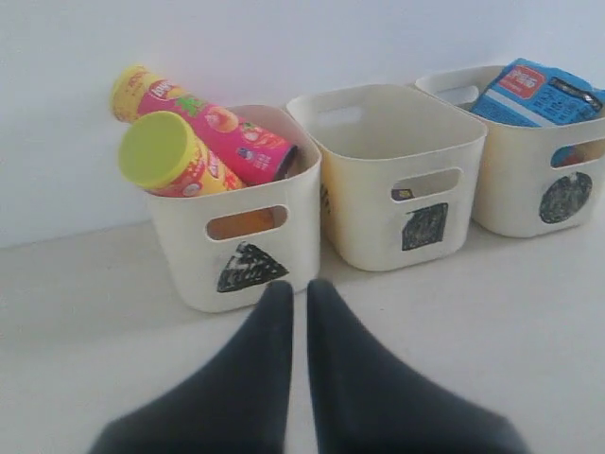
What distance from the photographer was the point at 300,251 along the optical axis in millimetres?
469

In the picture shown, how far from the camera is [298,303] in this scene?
112 millimetres

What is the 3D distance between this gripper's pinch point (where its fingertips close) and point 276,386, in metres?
0.051

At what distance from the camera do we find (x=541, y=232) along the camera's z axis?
0.558 m

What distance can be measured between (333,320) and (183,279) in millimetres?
397

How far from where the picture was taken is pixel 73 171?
2.014 ft

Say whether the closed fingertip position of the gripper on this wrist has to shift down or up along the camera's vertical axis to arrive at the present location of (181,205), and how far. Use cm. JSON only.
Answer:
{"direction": "up", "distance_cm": 3.2}

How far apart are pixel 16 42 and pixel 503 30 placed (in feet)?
2.045

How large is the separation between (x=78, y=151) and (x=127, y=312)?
232mm

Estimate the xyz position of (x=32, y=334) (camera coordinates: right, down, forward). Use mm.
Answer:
(-277, 133, 486)

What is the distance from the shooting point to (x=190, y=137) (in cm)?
39.0

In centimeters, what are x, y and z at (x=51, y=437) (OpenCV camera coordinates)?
(-20.0, 18.6, 37.7)

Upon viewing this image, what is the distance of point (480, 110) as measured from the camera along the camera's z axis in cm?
64.0

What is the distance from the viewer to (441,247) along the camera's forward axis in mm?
519

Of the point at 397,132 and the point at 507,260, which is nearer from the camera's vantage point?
the point at 507,260

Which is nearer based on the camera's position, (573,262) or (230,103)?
(573,262)

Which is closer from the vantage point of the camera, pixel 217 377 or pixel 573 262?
pixel 217 377

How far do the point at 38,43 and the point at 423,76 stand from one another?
49.0 cm

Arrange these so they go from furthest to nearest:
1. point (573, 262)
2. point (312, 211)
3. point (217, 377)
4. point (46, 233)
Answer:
point (46, 233), point (573, 262), point (312, 211), point (217, 377)

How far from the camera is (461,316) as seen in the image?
45.6 cm

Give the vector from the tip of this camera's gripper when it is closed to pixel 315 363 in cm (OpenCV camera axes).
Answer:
(0.1, -0.1, -2.7)

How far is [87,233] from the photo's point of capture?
65.7 cm

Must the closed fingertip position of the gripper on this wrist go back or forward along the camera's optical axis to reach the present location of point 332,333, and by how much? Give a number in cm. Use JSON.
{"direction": "back", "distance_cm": 3.2}

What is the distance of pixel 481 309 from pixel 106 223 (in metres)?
0.503

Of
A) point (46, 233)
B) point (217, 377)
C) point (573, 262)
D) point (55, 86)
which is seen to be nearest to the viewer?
point (217, 377)

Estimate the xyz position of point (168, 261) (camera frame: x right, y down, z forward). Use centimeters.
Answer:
(-13.2, 5.6, 46.8)

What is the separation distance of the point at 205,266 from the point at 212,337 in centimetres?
7.3
